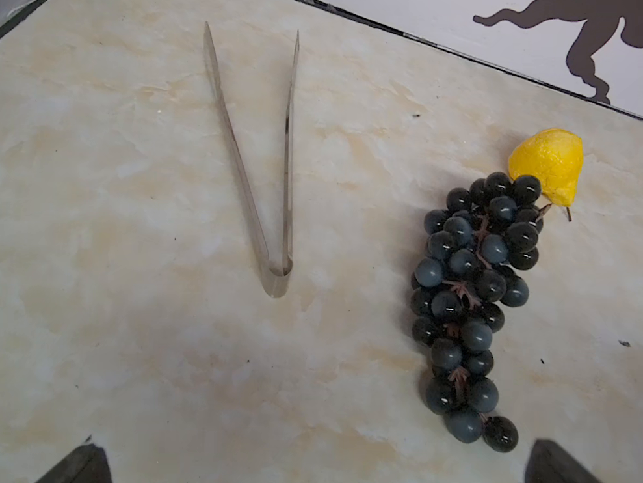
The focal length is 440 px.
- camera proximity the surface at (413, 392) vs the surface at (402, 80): surface at (413, 392)
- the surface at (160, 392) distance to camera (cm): 23.7
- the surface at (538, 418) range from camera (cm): 27.8
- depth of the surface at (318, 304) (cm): 28.6
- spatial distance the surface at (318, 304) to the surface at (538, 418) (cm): 15.1
